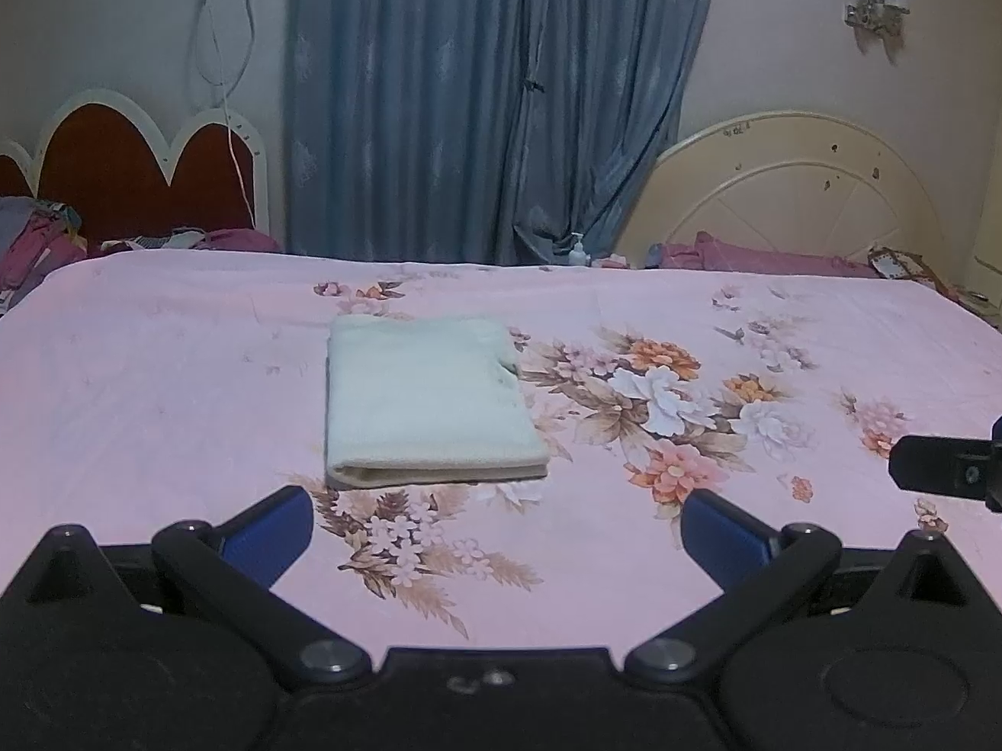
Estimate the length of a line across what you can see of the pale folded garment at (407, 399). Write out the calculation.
Actual size ≈ 18.3 cm
Edges: (326, 402), (523, 395)
Size in pixels = sqrt((523 - 326)^2 + (402 - 395)^2) = 197 px
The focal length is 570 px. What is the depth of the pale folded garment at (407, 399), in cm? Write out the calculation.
Distance from the camera = focal length * actual size / size in pixels = 570 * 18.3 / 197 = 52.9 cm
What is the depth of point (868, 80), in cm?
181.4
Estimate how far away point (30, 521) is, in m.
0.33
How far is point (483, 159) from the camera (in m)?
1.83
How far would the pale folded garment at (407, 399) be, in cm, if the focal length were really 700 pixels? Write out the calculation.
Distance from the camera = focal length * actual size / size in pixels = 700 * 18.3 / 197 = 65.0 cm
